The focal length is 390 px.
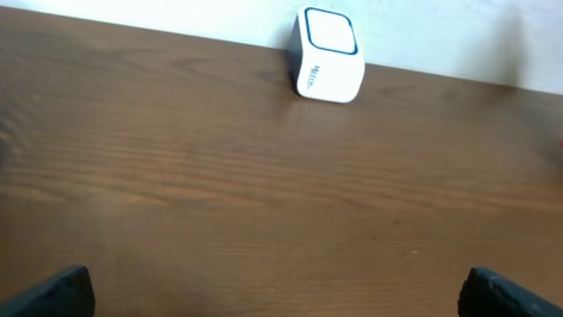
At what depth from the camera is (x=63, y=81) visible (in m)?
0.404

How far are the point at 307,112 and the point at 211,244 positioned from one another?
246 mm

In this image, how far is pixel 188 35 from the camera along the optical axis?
57.4 centimetres

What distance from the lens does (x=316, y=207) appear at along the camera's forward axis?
360 mm

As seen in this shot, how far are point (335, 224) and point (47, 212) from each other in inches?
9.14

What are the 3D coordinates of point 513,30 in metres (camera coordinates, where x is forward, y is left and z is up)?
(0.694, -0.418, 0.230)

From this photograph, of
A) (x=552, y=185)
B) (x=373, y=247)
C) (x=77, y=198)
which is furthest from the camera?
(x=552, y=185)

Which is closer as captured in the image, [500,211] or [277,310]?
[277,310]

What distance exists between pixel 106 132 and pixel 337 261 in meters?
0.241

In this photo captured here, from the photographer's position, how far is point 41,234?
0.264 meters

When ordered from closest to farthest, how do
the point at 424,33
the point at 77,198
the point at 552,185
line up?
1. the point at 77,198
2. the point at 552,185
3. the point at 424,33

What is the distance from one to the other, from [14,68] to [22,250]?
0.242 meters

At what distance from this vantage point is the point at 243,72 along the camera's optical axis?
0.527 m

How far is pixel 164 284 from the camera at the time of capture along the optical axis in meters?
0.262

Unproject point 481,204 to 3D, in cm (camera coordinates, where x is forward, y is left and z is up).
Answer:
(43.8, -22.5, -5.1)

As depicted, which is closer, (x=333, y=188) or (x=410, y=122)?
(x=333, y=188)

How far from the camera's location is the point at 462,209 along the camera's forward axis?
1.380 feet

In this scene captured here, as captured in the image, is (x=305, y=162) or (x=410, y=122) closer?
(x=305, y=162)

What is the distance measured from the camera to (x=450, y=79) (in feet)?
2.395

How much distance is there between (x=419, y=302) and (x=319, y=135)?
0.706ft

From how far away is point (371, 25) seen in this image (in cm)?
63.2

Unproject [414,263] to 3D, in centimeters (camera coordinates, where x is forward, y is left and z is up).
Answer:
(33.9, -11.6, -9.2)

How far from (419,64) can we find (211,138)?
466mm
